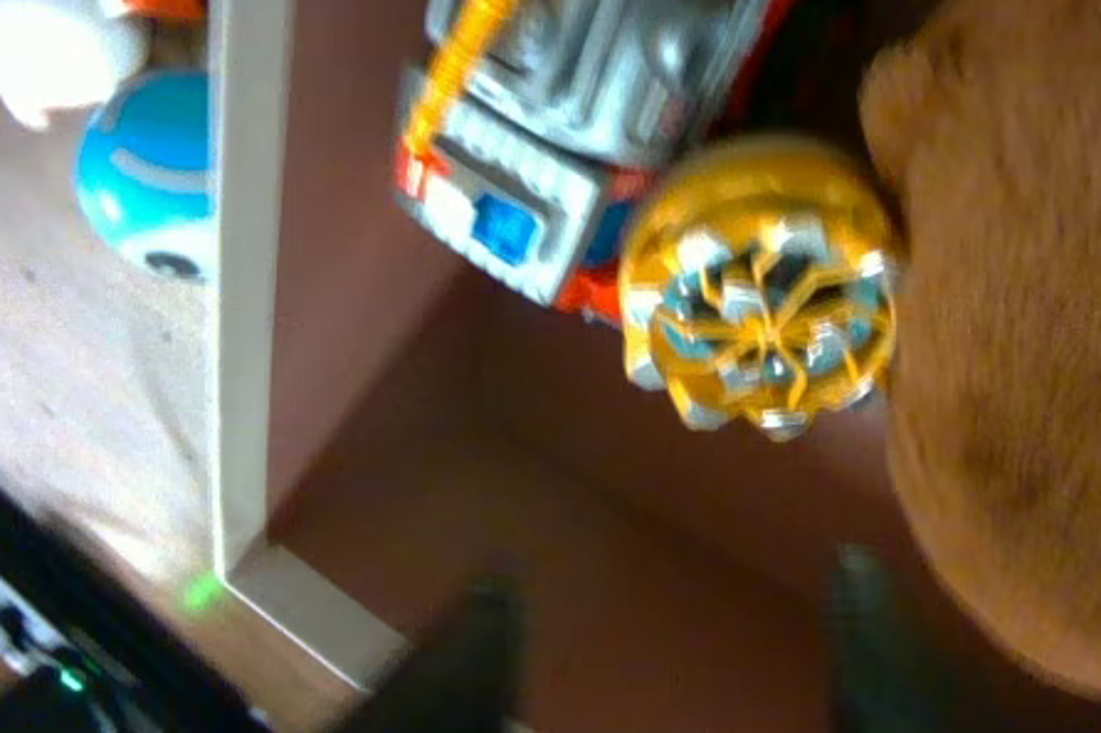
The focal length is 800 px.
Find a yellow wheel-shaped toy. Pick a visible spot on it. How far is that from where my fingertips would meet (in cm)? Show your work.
Where the fingertips would meet: pixel (650, 594), depth: about 9.5 cm
Yellow wheel-shaped toy: pixel (761, 257), depth: about 12.6 cm
Ahead = object depth - fingertip depth = 12.6 - 9.5 = 3.1 cm
Right of the fingertips: about 1.7 cm
Down from the fingertips: about -4.2 cm
Straight-line distance = sqrt(ahead^2 + right^2 + down^2) = sqrt(3.1^2 + 1.7^2 + (-4.2)^2) = 5.5 cm
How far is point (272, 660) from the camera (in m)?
0.37
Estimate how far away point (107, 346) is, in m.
0.34
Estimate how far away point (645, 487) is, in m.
0.23
